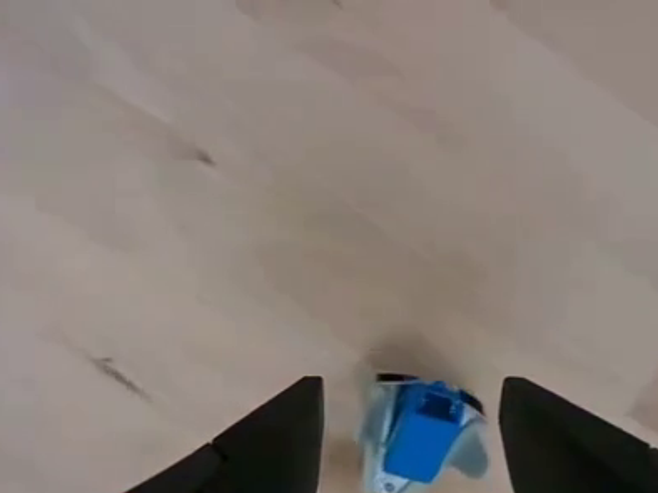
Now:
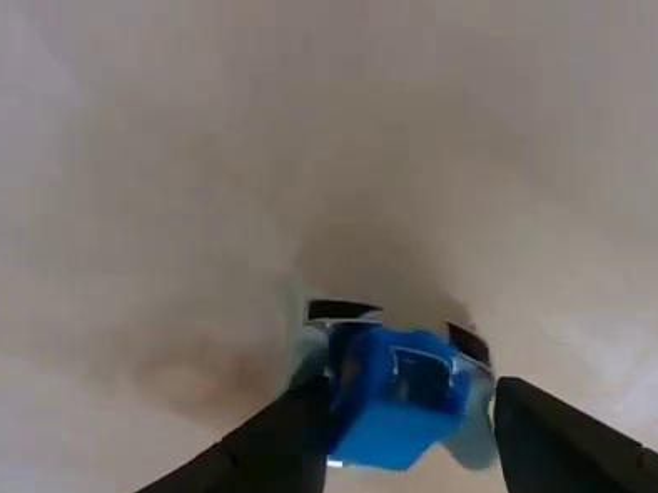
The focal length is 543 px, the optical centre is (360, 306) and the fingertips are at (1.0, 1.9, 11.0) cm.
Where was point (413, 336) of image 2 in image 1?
[436, 384]
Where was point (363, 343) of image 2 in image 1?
[407, 390]
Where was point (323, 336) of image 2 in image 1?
[384, 395]
